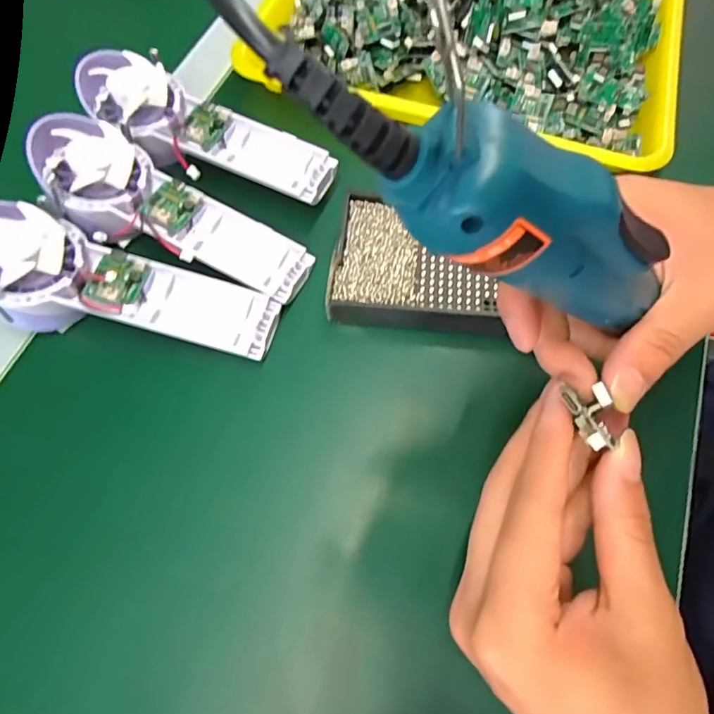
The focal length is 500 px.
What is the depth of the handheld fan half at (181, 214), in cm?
32.0
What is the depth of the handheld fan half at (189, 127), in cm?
33.7
